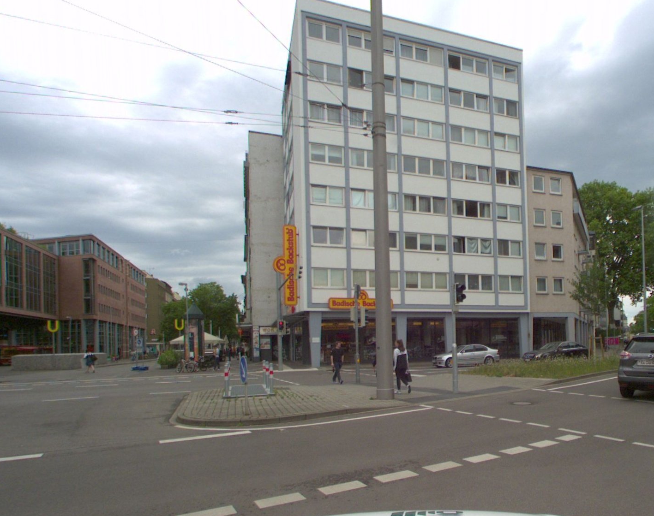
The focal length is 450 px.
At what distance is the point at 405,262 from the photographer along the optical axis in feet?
106

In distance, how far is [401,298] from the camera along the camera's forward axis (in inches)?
1252

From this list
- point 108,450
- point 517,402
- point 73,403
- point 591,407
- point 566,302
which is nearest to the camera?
point 108,450

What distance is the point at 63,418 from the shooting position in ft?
38.2

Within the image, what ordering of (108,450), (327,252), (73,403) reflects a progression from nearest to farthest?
1. (108,450)
2. (73,403)
3. (327,252)

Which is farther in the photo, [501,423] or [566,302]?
[566,302]

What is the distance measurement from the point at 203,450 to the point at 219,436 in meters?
1.26

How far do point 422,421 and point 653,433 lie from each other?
4136 millimetres

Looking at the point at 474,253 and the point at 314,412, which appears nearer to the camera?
the point at 314,412

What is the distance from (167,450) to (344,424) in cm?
306

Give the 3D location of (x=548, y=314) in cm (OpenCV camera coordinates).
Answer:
(1825, 432, 3402)

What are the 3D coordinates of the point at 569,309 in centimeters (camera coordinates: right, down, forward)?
(2046, 396, 3449)

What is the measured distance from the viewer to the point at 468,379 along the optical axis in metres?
16.1

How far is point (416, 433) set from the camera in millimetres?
7038

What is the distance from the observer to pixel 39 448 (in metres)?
7.89

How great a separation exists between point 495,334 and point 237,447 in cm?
3566

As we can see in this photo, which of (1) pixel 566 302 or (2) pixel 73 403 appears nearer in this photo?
(2) pixel 73 403

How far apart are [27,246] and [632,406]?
8165cm

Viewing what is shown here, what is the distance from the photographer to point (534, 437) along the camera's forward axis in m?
6.26

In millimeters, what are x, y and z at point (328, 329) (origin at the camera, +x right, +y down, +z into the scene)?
(274, 5408, 34702)

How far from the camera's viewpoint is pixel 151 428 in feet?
31.3

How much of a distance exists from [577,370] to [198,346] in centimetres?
3044

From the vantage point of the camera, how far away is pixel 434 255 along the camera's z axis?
32820 mm
